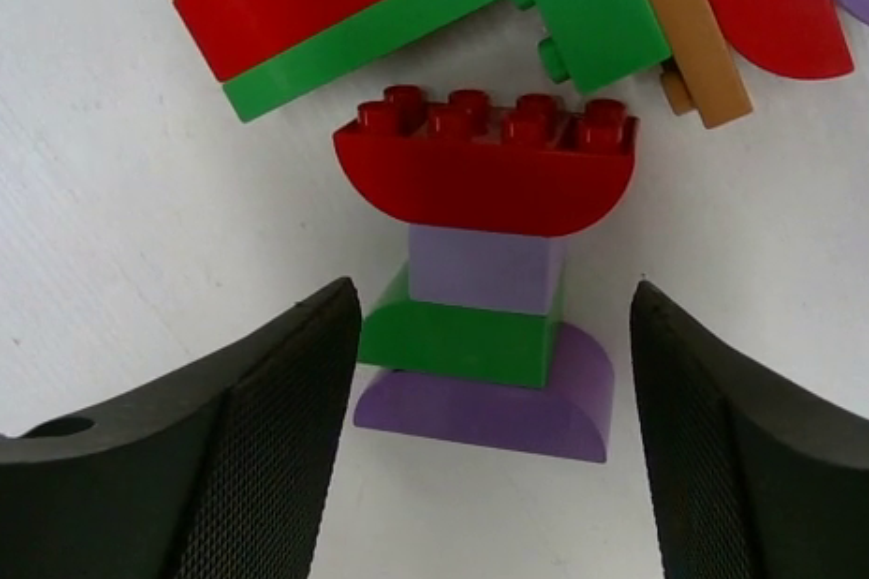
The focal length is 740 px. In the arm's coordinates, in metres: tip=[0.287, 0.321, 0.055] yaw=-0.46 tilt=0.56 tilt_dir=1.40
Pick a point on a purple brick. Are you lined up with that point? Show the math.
Purple brick: pixel (491, 270)
Spot straight below the gripper: (503, 272)
Offset right in the picture ~ -0.003 m
Offset up in the picture ~ 0.001 m
Picture right, in the arm's axes = (cos(yaw), sin(yaw)) = (cos(-0.46), sin(-0.46)) = (0.896, -0.444)
Picture up, in the arm's axes = (-sin(yaw), cos(yaw)) = (0.444, 0.896)
Move = offset right * picture right + offset up * picture up = -0.003 * (0.896, -0.444) + 0.001 * (0.444, 0.896) = (-0.002, 0.002) m
Target = tip + move = (0.287, 0.321) + (-0.002, 0.002) = (0.285, 0.323) m
Length of the move = sqrt((-0.002)**2 + 0.002**2) = 0.003 m
Lined up (within 0.02 m)? 0.003 < 0.02, so yes
